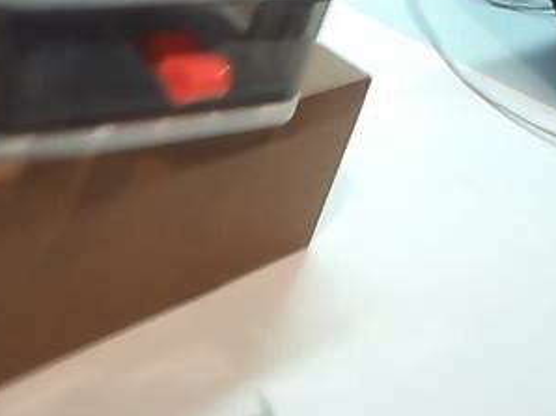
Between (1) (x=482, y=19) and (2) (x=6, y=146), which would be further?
(1) (x=482, y=19)

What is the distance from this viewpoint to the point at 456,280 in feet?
1.38

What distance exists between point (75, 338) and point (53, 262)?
0.142ft

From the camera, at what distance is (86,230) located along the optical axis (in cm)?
28.0

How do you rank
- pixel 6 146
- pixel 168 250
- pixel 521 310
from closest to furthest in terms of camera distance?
pixel 6 146 → pixel 168 250 → pixel 521 310

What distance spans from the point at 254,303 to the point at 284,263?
0.03 meters

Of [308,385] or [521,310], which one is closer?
[308,385]

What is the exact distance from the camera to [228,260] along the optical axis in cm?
35.8

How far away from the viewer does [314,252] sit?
40.6 cm

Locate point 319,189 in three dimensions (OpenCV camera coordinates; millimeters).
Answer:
(19, -8, 381)

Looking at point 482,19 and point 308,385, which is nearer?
point 308,385

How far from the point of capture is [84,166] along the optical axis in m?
0.26

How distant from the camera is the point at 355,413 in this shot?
331mm

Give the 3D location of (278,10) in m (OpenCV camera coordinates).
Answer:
(0.001, -0.067, 0.284)

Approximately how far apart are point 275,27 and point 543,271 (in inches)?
9.08

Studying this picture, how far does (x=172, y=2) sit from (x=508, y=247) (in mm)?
269

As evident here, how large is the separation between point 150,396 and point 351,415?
7.7 centimetres

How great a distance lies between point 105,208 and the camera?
0.28 meters

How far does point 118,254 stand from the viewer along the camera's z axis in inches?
11.86

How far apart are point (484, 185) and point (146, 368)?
264 mm

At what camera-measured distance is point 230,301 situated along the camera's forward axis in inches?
14.22

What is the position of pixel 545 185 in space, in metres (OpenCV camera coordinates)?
(0.160, -0.014, 0.528)

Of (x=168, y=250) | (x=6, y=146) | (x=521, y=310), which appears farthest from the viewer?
(x=521, y=310)
